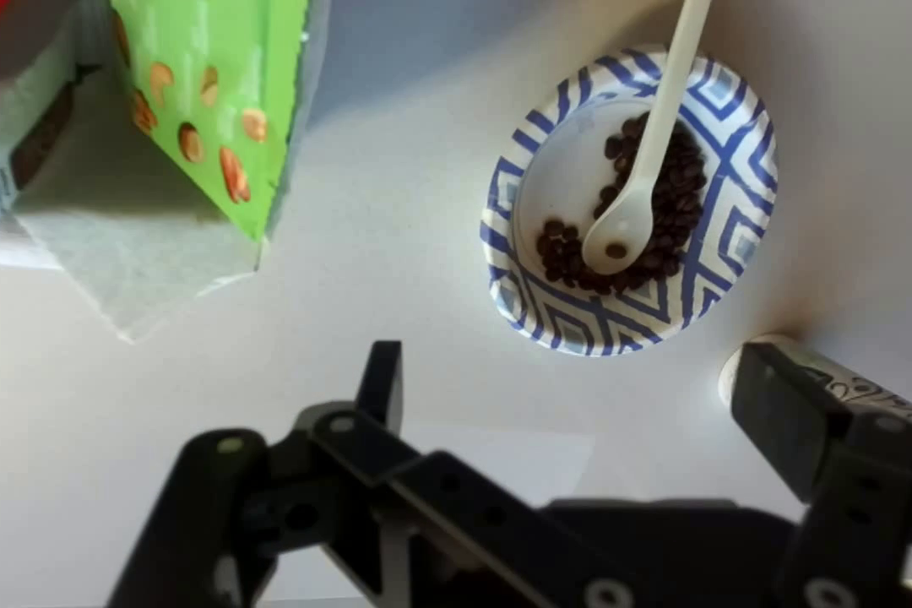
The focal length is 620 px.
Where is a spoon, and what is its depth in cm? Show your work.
Location: (617, 237)
Opposite edges: (602, 273), (697, 49)
Span in pixels = sqrt((697 - 602)**2 + (273 - 49)**2) = 243 px
True span ~ 12.0 cm
Depth = focal length * true span / span in pixels = 620 * 12.0 / 243 = 30.6 cm
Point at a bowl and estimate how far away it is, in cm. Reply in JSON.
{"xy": [553, 167], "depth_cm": 30.4}
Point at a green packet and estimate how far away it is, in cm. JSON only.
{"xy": [208, 51], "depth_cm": 14.9}
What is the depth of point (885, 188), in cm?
35.9
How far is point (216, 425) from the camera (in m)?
0.328
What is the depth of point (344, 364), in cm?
32.8
